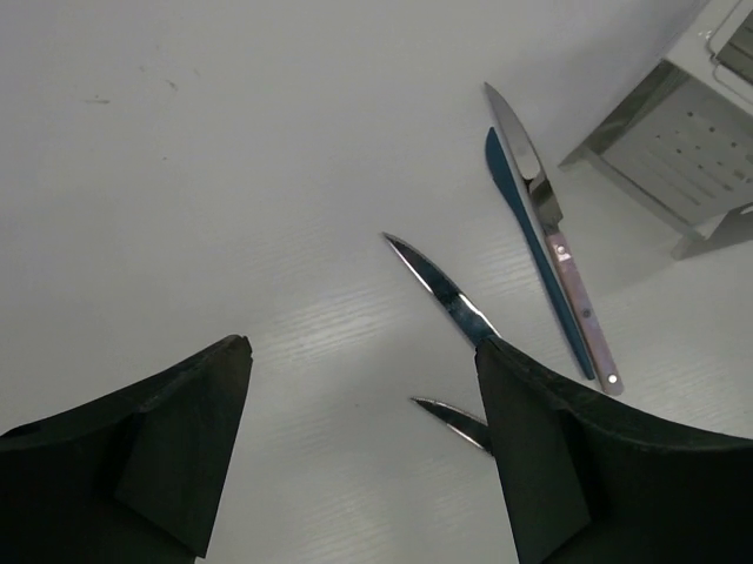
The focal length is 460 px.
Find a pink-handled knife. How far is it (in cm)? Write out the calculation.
Pixel: (547, 210)
Opposite edges: (502, 97), (617, 394)
Size in pixels = √((617 - 502)² + (394 - 97)²) = 318 px
Real size ≈ 22.2 cm
Distance = focal length · real size / size in pixels = 460 · 22.2 / 318 = 32.1 cm
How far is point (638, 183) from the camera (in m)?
0.299
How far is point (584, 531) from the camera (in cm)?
7.1
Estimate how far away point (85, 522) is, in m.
0.067
